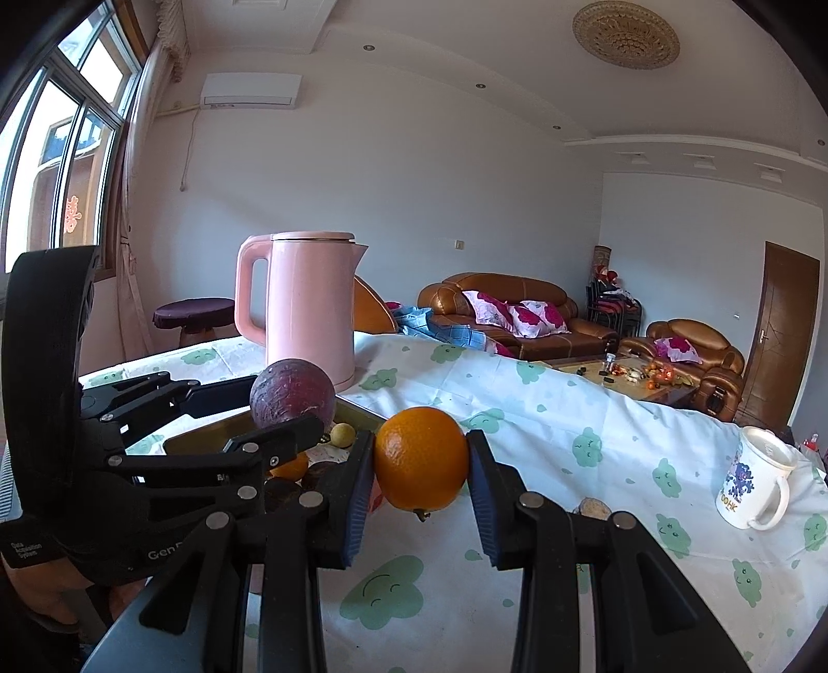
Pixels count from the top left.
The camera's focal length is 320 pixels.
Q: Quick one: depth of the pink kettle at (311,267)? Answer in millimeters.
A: 387 mm.
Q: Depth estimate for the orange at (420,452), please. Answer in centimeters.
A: 10.2 cm.
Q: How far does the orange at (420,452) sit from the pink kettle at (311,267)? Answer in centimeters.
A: 34.9 cm.
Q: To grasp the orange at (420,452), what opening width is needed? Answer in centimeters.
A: 3.4 cm.
